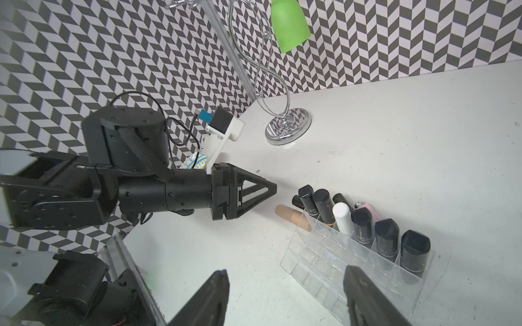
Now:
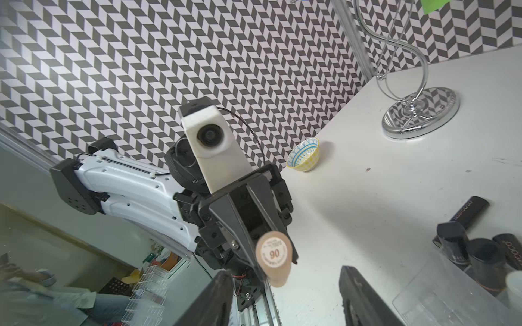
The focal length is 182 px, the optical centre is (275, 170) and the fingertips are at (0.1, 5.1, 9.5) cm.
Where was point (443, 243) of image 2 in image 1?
[303, 202]
